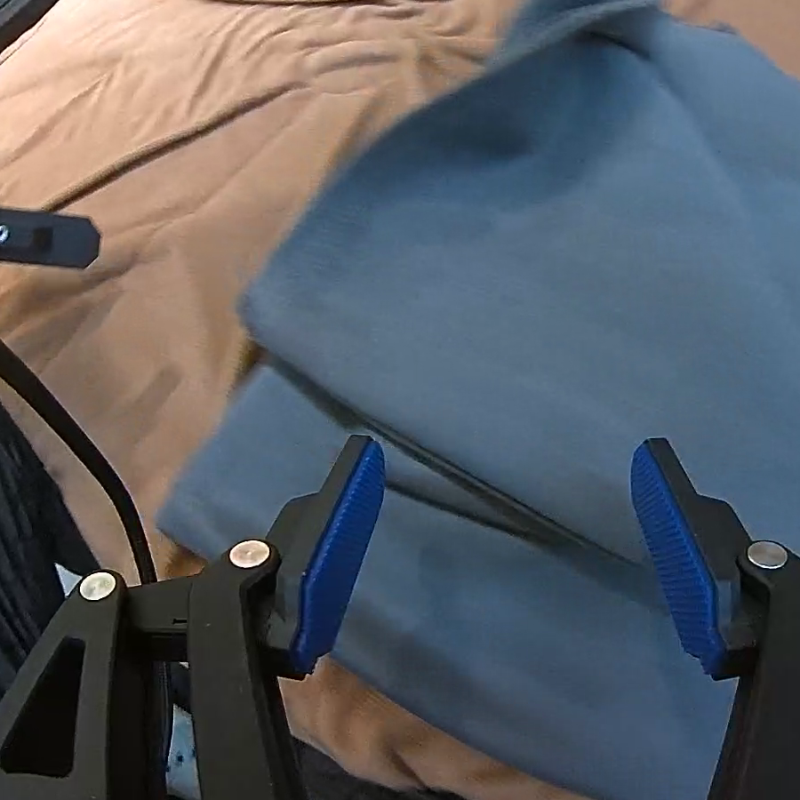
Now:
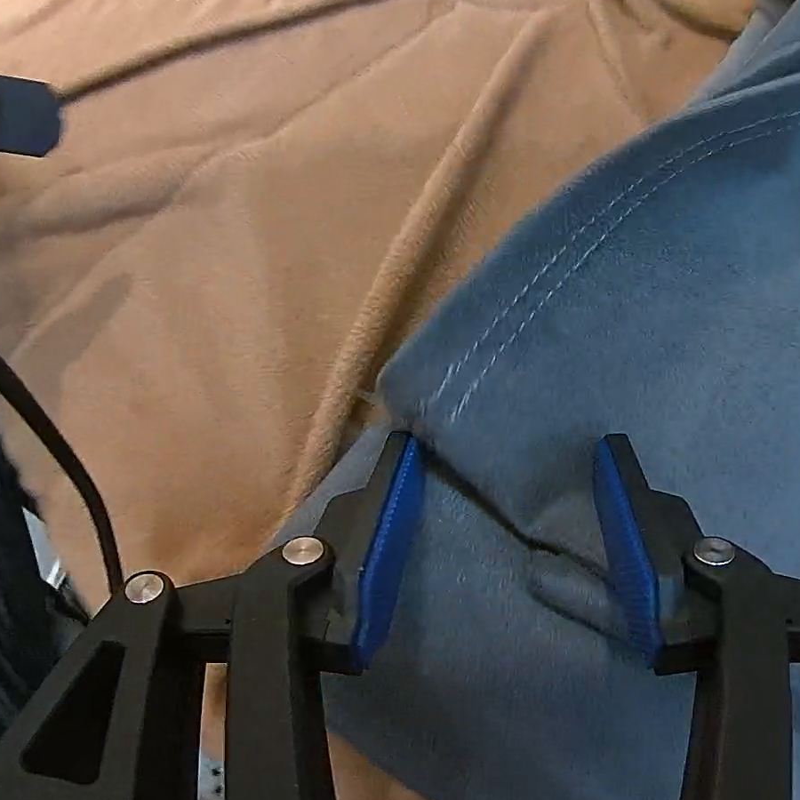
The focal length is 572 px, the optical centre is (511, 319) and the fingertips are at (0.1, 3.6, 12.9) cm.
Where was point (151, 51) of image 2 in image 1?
[113, 165]
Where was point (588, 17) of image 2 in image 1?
[405, 82]
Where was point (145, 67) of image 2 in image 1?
[109, 177]
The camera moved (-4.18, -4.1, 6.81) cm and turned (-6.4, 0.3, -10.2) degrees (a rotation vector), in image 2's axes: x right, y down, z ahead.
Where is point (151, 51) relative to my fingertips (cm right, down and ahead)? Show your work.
In image 1: (113, 165)
Lens distortion: too large to triangulate
Depth ≈ 18.2 cm
Right of the camera ≈ -14.9 cm
Down from the camera ≈ -11.1 cm
Offset = (right, down, depth) − fingertips = (-14.9, -11.1, 18.2) − (0.1, 3.6, 12.9) = (-15.0, -14.7, 5.3) cm
Is that point where the fingertips would close? no
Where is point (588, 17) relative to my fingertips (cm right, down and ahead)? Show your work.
In image 1: (405, 82)
Lens distortion: too large to triangulate
Depth ≈ 19.5 cm
Right of the camera ≈ 2.9 cm
Down from the camera ≈ -11.5 cm
Offset = (right, down, depth) − fingertips = (2.9, -11.5, 19.5) − (0.1, 3.6, 12.9) = (2.8, -15.1, 6.6) cm
Is that point where the fingertips would close? no
